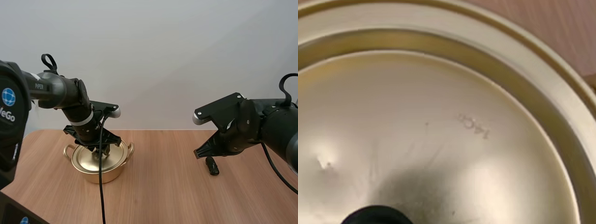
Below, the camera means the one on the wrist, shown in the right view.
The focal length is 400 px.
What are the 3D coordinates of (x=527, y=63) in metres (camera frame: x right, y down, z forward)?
(0.027, -0.016, 0.139)

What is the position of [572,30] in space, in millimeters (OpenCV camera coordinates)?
(63, -41, 210)

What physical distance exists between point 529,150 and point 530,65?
2.9 cm

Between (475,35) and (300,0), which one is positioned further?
(300,0)

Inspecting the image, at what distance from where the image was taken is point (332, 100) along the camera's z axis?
14.0cm

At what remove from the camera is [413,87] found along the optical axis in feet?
0.46

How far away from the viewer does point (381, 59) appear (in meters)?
0.14

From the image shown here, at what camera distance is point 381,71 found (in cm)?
14.2

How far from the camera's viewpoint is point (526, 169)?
136mm

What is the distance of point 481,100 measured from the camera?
0.458 feet

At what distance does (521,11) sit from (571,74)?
0.269 ft

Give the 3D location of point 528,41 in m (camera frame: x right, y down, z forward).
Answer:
(0.027, -0.024, 0.140)

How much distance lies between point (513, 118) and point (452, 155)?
0.02 meters

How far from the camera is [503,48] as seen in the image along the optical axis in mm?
140

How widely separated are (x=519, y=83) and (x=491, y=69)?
1.1 centimetres

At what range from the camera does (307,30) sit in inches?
5.45

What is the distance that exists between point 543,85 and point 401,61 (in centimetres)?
4.9

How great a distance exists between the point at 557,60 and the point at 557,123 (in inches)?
0.84

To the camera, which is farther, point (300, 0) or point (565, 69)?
point (300, 0)

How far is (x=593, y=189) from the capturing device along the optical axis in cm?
13.2

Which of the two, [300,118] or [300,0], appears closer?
[300,118]
